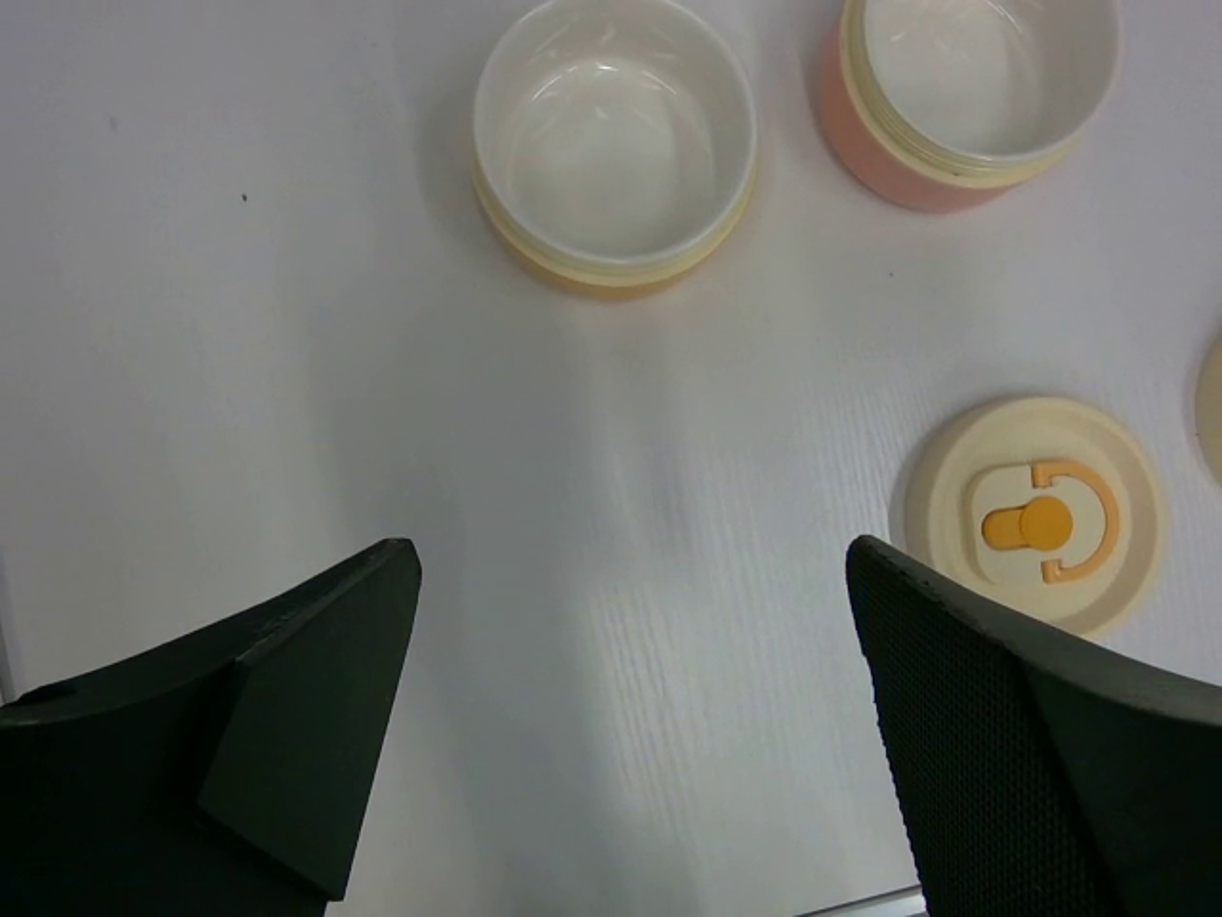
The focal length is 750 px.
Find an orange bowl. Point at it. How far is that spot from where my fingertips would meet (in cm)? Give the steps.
Where the fingertips would meet: at (625, 556), depth: about 14.9 cm
Orange bowl: at (615, 142), depth: about 32.9 cm
Ahead = object depth - fingertip depth = 32.9 - 14.9 = 18.0 cm
Right of the fingertips: about -0.3 cm
Down from the fingertips: about -16.0 cm
Straight-line distance = sqrt(ahead^2 + right^2 + down^2) = sqrt(18.0^2 + (-0.3)^2 + (-16.0)^2) = 24.1 cm
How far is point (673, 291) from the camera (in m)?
0.337
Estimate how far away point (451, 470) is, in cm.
32.8
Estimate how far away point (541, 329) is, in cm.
33.2
